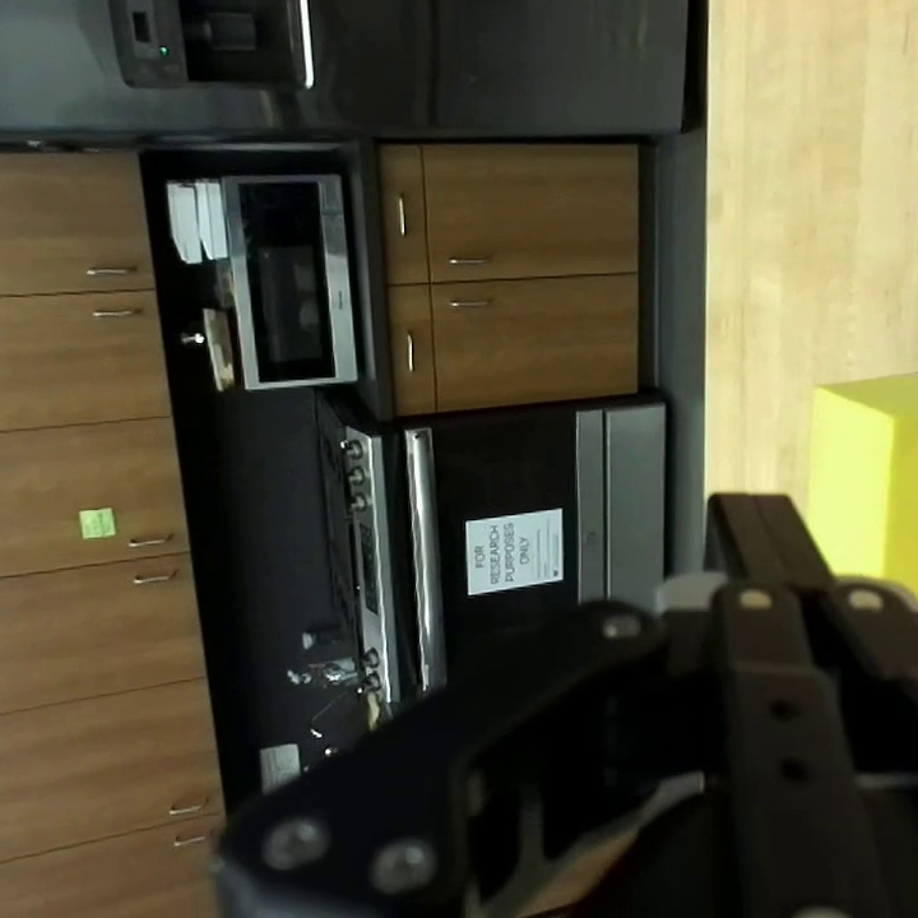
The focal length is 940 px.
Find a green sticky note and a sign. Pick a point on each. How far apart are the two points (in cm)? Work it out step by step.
Green sticky note: pixel (98, 525), depth ≈ 256.5 cm
Sign: pixel (514, 552), depth ≈ 268.4 cm
Offset across the image ≈ 113.2 cm
Depth offset = 268.4 − 256.5 = 11.9 cm
Total distance = √(offset across the image² + depth offset²) = √(113.2² + 11.9²) = 113.8 cm
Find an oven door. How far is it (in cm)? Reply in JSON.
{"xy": [500, 459], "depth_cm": 260.0}
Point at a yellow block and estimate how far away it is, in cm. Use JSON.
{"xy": [854, 483], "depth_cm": 26.6}
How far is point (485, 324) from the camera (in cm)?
251.2
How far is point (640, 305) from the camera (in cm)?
276.9
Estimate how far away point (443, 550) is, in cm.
256.4
